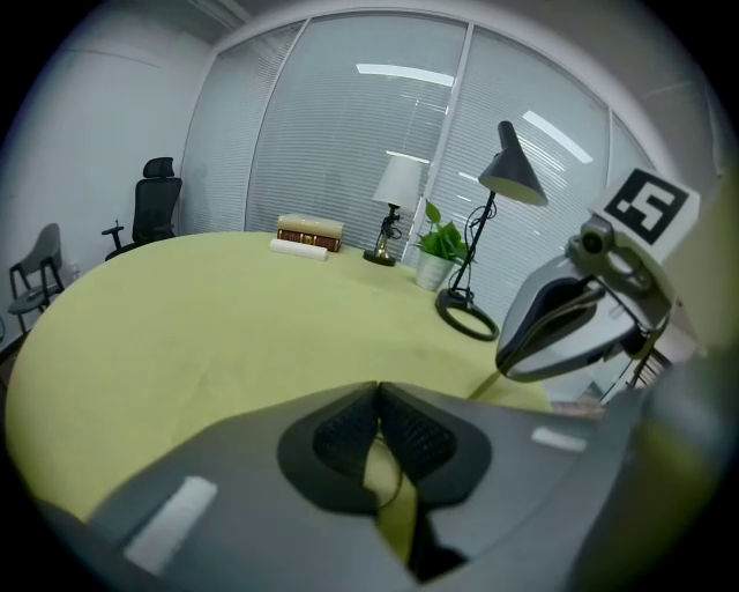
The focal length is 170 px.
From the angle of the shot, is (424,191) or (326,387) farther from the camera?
(424,191)

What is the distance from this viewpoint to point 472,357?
235 millimetres

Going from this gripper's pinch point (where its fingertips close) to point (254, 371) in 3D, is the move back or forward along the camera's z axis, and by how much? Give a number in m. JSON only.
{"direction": "forward", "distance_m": 0.023}

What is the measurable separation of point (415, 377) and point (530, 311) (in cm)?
13.0

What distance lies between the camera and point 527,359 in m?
0.094

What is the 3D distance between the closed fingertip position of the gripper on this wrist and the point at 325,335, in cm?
11.7

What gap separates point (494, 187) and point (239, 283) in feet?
1.669

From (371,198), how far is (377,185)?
7.0 centimetres

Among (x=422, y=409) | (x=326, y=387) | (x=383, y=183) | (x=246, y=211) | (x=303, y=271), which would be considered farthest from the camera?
(x=246, y=211)

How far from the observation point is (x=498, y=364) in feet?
0.359

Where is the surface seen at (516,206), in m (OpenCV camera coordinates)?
(0.727, -0.443, 0.679)

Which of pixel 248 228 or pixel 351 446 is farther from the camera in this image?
pixel 248 228

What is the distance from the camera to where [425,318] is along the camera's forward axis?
0.317 meters

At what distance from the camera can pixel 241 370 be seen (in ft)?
0.421

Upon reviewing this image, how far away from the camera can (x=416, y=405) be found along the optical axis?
7.4 centimetres

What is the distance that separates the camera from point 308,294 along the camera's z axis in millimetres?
288

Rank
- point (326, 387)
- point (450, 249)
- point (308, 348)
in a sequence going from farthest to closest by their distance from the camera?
point (450, 249), point (308, 348), point (326, 387)

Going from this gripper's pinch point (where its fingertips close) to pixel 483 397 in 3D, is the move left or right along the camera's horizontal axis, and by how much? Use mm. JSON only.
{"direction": "right", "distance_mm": 122}

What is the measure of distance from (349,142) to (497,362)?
1.057 metres

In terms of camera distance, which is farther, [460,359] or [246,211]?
[246,211]

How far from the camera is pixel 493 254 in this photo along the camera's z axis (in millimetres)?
784

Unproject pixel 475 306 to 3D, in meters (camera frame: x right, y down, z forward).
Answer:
(0.261, 0.034, 0.408)

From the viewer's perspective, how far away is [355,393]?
0.091m

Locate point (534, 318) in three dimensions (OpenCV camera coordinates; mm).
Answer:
(122, 19, 103)

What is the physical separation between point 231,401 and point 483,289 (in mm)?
1038

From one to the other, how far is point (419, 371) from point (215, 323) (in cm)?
24.9

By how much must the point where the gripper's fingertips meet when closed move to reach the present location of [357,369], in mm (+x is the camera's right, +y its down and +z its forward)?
(-24, 25, 61)
